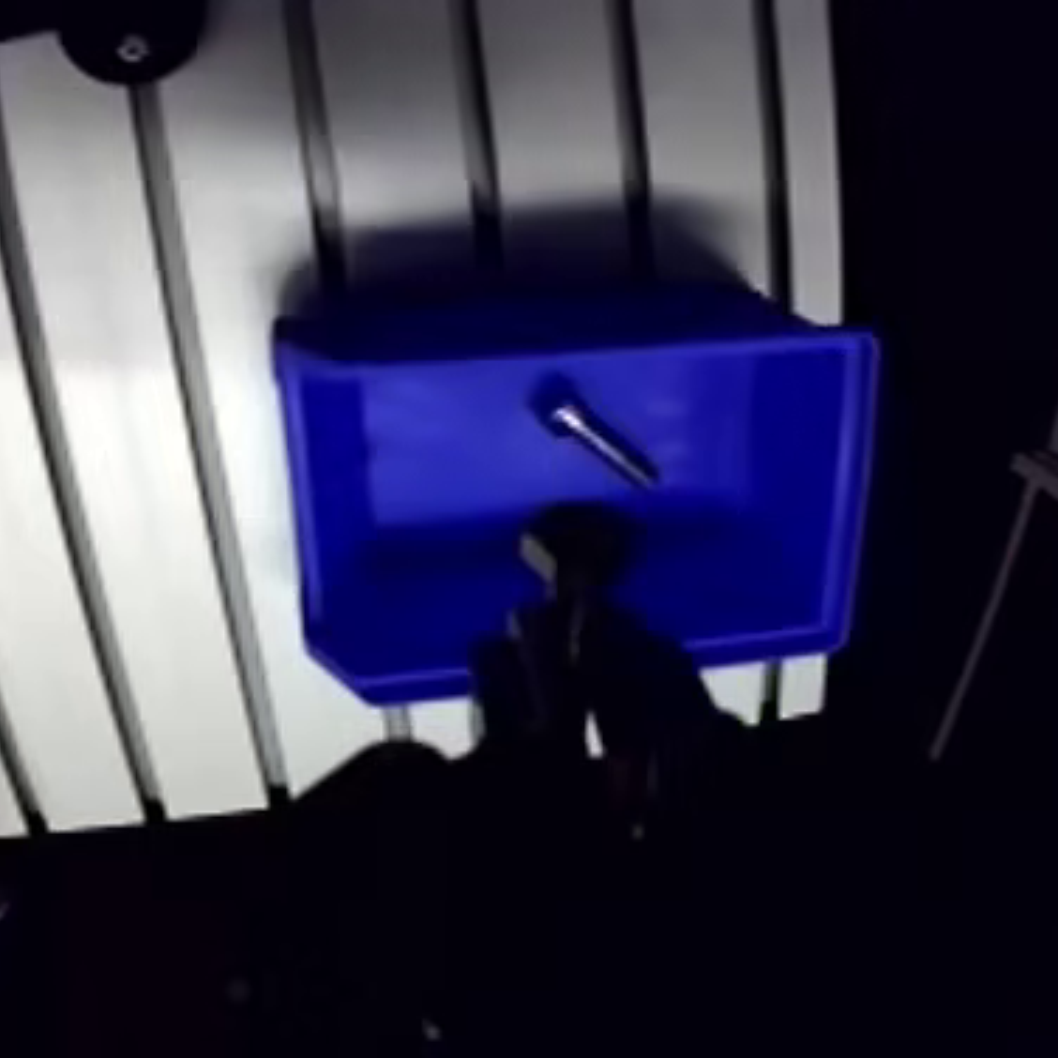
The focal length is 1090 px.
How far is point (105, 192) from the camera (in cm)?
31.6
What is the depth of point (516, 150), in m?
0.32
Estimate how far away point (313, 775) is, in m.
0.41
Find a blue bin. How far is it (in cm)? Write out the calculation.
Position in the image: (733, 386)
Endpoints: (298, 507), (868, 477)
Span in the image = sqrt((868 - 298)**2 + (507 - 477)**2) = 571 px
Actual span ~ 17.2 cm
Depth = focal length * actual span / span in the image = 1090 * 17.2 / 571 = 32.8 cm
